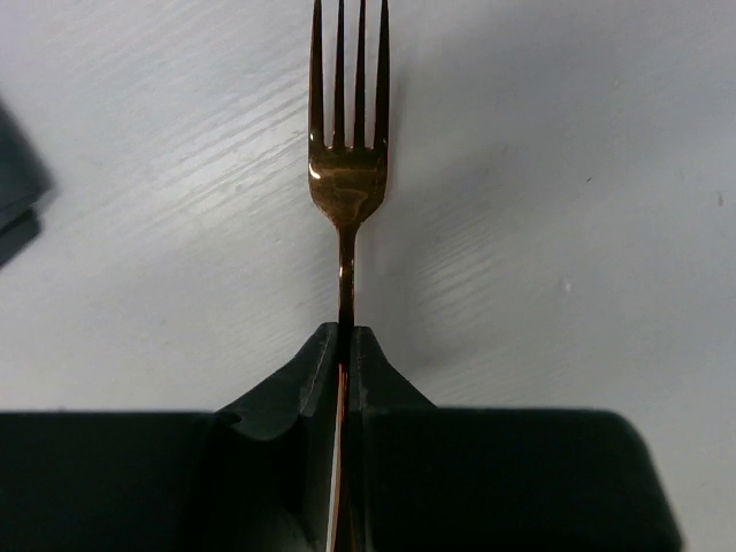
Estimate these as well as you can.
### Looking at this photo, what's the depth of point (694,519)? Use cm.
It's 18.4 cm away.

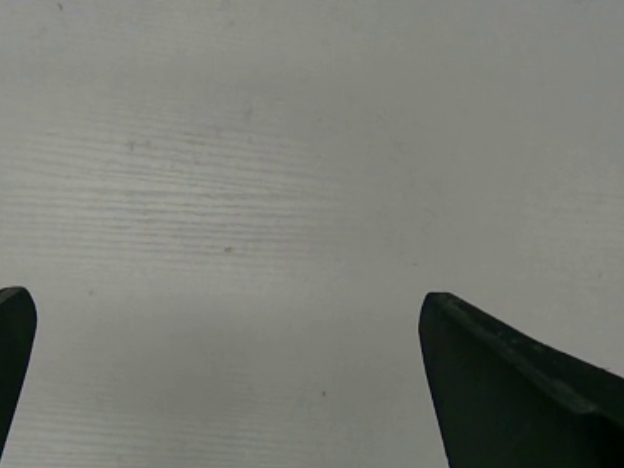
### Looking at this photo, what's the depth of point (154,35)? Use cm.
It's 34.3 cm away.

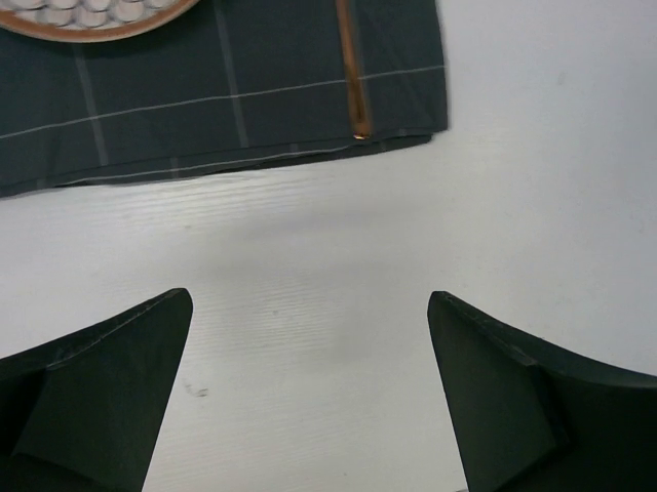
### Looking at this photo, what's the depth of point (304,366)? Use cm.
It's 32.4 cm away.

